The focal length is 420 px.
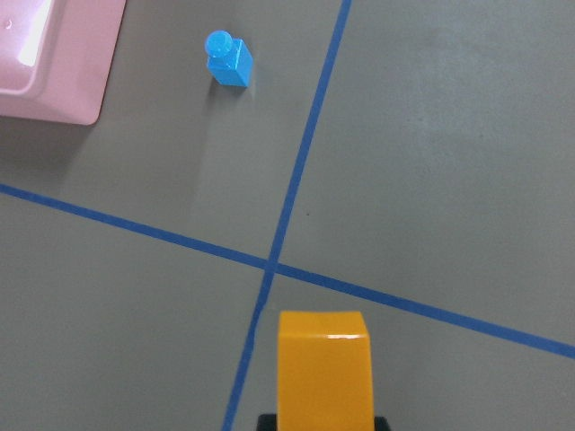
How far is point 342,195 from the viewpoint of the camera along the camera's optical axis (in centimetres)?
39.2

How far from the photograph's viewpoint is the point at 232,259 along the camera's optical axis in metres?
0.403

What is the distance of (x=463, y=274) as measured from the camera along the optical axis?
1.189 feet

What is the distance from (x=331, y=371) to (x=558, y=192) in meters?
0.318

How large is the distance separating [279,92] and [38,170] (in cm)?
28.2

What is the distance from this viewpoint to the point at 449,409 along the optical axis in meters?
0.349

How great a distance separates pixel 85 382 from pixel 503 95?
1.591ft

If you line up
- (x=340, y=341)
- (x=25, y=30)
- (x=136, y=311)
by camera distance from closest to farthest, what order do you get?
(x=340, y=341)
(x=136, y=311)
(x=25, y=30)

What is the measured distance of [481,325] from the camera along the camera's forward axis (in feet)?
1.160

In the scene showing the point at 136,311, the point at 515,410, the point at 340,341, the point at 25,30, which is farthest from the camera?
the point at 25,30

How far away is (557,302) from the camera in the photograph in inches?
13.59

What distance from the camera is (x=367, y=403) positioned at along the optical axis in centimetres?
13.6

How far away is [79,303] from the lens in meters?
0.426

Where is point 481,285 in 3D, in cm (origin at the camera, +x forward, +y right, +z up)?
(35.8, 16.6, -6.1)

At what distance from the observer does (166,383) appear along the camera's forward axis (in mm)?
396

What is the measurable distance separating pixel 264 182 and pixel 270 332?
143 millimetres

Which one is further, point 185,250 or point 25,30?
point 25,30

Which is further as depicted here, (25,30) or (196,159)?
(25,30)

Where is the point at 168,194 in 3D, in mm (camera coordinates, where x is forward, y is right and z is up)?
(426, -123, 20)

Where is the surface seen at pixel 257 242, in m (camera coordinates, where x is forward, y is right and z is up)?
(0.401, -0.030, -0.028)

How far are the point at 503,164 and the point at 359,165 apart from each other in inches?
4.96

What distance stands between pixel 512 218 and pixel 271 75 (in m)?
0.265

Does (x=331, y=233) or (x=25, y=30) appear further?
(x=25, y=30)
